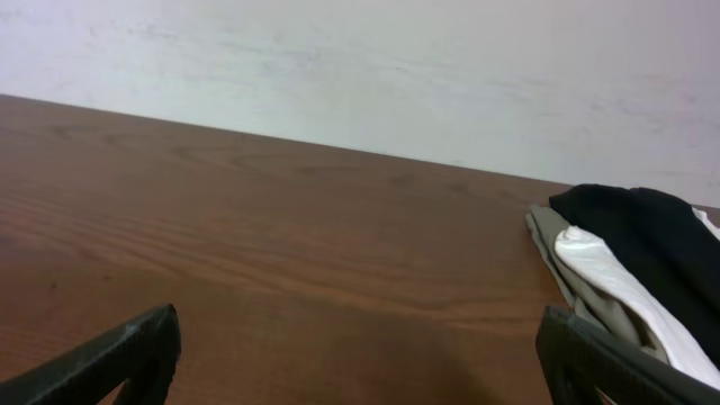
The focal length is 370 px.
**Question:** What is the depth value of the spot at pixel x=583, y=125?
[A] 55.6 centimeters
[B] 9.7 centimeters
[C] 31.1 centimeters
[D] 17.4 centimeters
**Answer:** A

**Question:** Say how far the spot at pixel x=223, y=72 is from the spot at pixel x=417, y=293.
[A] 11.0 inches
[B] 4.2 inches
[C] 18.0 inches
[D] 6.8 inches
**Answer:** C

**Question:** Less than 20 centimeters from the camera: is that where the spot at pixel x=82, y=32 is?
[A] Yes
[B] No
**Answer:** B

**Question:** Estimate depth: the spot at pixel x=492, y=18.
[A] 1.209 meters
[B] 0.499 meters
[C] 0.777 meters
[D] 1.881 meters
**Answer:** B

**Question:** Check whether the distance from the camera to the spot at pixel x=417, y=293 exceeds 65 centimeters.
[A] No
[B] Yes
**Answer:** A

